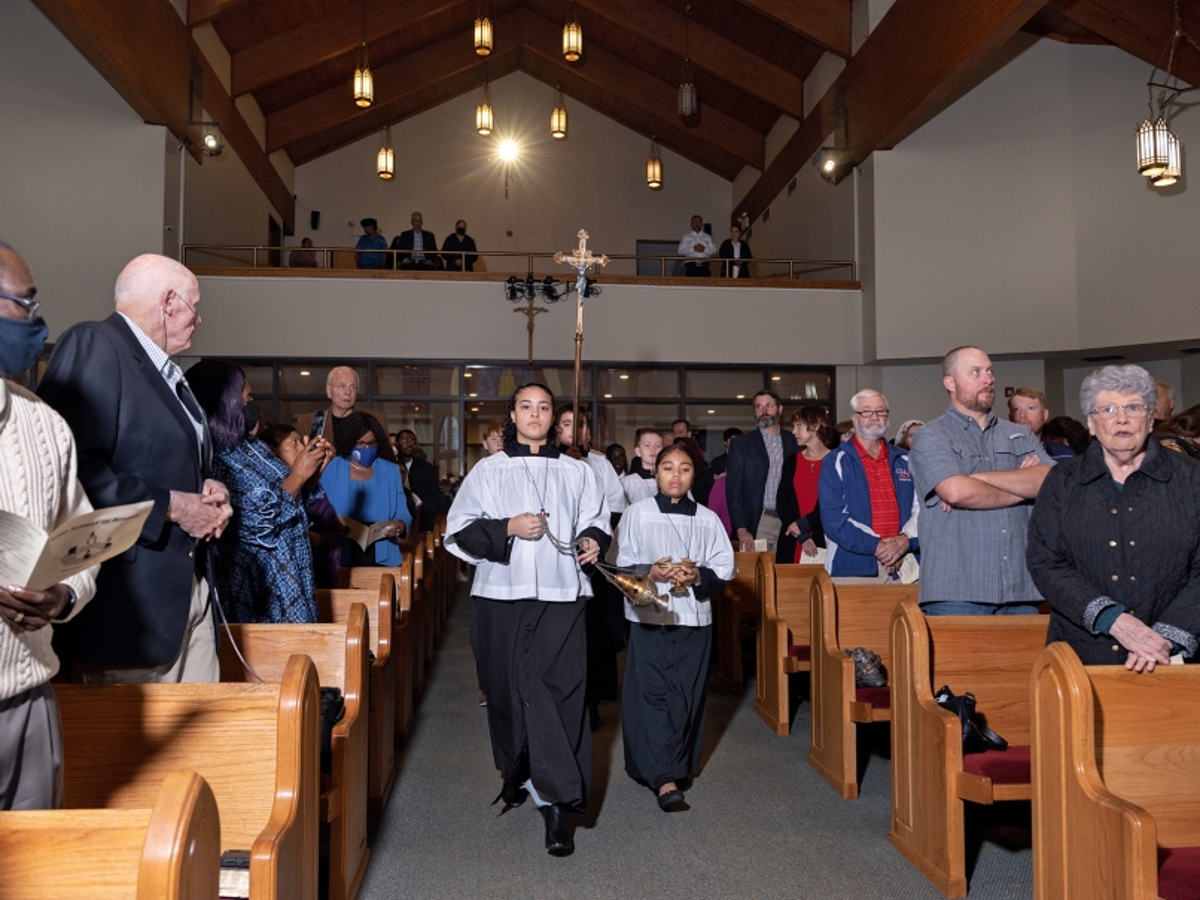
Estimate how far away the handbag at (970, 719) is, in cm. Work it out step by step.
Endpoints: (944, 685), (989, 749)
True size ≈ 25.7 cm
Apparent size = √((989 - 944)² + (749 - 685)²) = 78 px
Focal length ≈ 1020 px
Depth = focal length × true size / apparent size = 1020 × 25.7 / 78 = 336.1 cm
